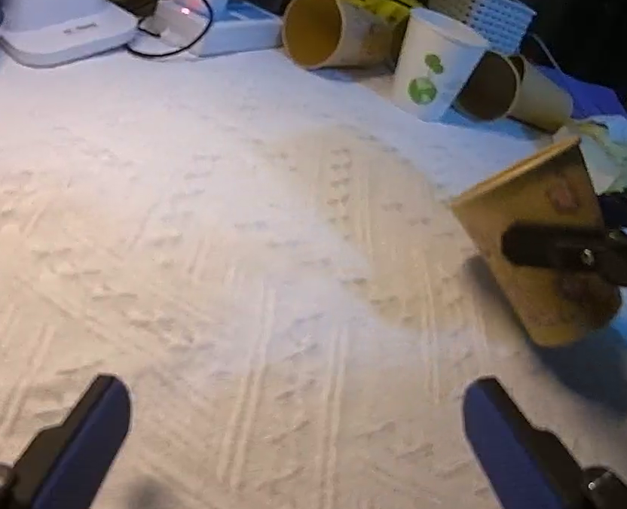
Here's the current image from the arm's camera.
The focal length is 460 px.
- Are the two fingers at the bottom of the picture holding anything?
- No, nothing is between them.
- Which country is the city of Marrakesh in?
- Marrakesh is in Morocco.
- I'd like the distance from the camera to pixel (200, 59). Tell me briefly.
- 0.325 meters, roughly.
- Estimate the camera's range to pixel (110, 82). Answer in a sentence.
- That's 0.264 meters.
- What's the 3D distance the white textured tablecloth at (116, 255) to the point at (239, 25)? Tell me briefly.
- About 0.251 meters.
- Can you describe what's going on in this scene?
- A table covered with a pale, textured cloth fills most of the view, with several paper cups and some other items gathered toward the back and right. A tan cup is tilted at the right beside a dark gripper-like part, and two dark gripper fingers reach in from the bottom. White devices and a black cable sit at the top left.
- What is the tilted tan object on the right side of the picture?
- A paper cup.
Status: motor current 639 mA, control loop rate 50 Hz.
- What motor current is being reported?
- 639 mA.
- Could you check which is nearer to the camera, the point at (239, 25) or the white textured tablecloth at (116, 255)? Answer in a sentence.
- It's the white textured tablecloth.
